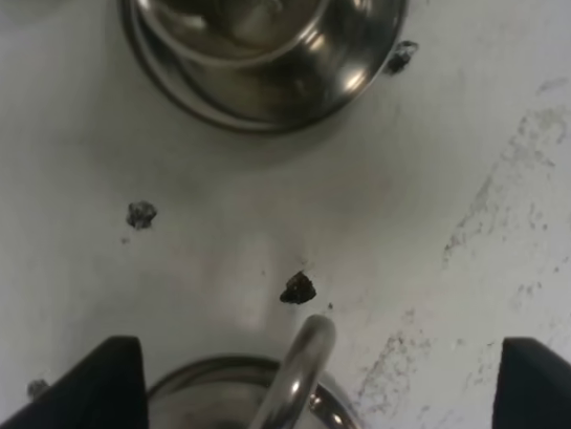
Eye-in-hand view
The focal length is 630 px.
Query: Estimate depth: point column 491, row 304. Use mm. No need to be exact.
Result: About 204 mm
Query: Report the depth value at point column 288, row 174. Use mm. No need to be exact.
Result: About 213 mm
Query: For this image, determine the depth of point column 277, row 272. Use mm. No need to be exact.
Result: About 218 mm
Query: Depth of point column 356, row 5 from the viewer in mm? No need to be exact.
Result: About 193 mm
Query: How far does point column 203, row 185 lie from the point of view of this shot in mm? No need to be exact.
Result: About 219 mm
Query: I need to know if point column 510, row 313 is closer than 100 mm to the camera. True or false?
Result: False
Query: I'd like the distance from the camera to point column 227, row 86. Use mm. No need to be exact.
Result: About 205 mm
